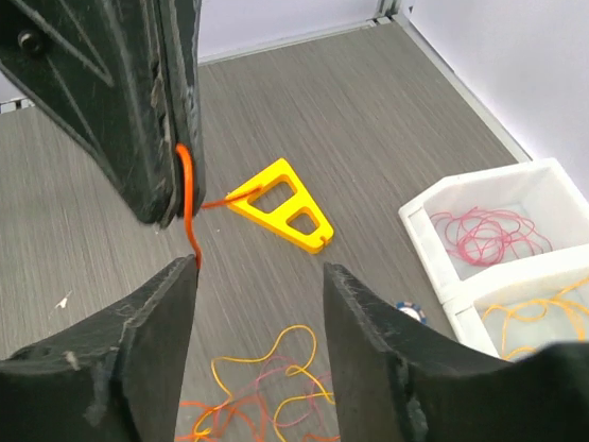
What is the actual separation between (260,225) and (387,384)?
48.5 cm

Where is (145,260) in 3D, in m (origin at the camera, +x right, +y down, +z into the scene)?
(-0.171, 0.046, 0.518)

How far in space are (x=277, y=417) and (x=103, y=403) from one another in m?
0.41

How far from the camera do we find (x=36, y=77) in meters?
0.14

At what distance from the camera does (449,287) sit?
485 millimetres

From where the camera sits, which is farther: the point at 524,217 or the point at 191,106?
the point at 524,217

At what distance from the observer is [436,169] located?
2.043 ft

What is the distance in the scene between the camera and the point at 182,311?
0.12 m

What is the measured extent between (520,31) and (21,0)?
2.119 feet

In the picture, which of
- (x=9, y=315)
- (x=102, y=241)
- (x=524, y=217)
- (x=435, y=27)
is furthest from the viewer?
(x=435, y=27)

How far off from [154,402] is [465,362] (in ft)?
0.21

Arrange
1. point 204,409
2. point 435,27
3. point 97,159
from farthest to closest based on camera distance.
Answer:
point 435,27 → point 204,409 → point 97,159

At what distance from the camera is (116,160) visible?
0.13 meters

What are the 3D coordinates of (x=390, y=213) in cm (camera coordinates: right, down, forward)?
(11.7, -1.0, 57.9)

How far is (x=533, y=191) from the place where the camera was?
1.850ft

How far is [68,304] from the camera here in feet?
1.58

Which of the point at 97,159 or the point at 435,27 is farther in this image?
the point at 435,27

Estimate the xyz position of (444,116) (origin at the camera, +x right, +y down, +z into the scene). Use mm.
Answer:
(216, -152, 679)

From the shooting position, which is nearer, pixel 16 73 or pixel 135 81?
pixel 135 81

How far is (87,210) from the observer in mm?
548

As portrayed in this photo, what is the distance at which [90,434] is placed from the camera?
61 millimetres

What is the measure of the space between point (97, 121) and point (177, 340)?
2.61 inches

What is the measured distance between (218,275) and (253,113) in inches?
10.18
